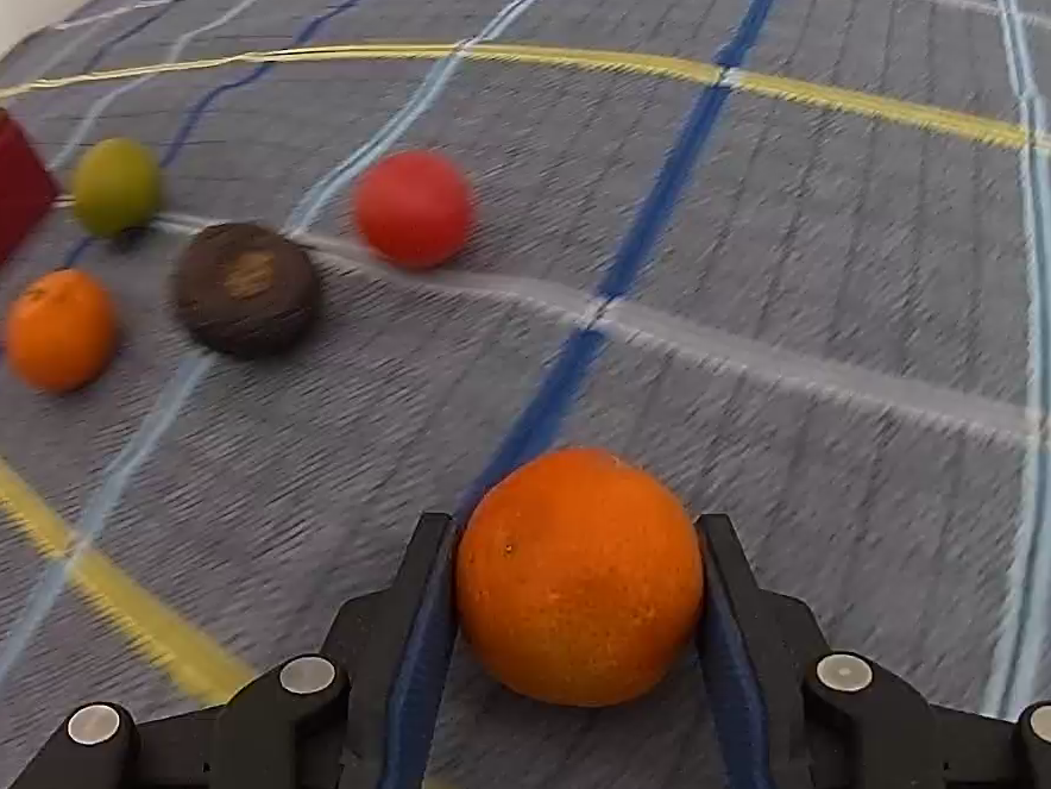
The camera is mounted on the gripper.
more distant of the orange at (x=580, y=573) / the green round fruit at (x=118, y=175) = the green round fruit
breadth of the orange at (x=580, y=573) = 3.7 cm
distance from the green round fruit at (x=118, y=175) to the orange at (x=580, y=573) = 21.2 cm
